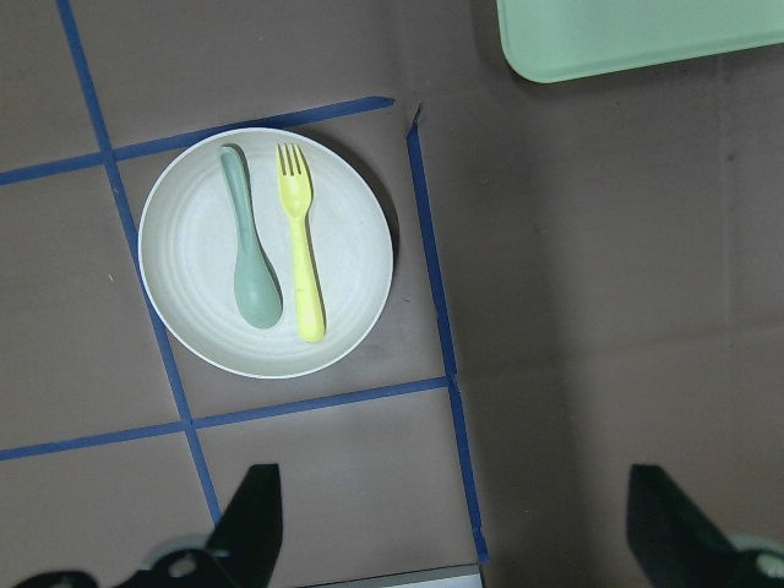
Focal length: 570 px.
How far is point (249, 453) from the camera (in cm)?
52.8
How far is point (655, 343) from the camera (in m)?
0.49
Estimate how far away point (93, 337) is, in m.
0.50
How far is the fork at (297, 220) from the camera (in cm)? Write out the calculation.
Physical size ≈ 16.0 cm
Edges: (291, 145), (309, 341)
Size in pixels = √((309 - 291)² + (341 - 145)²) = 197 px
Distance from the camera = focal length × physical size / size in pixels = 570 × 16.0 / 197 = 46.3 cm
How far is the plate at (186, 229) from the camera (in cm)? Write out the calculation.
Physical size ≈ 20.1 cm
Edges: (139, 253), (391, 253)
Size in pixels = 391 - 139 = 252 px
Distance from the camera = focal length × physical size / size in pixels = 570 × 20.1 / 252 = 45.5 cm
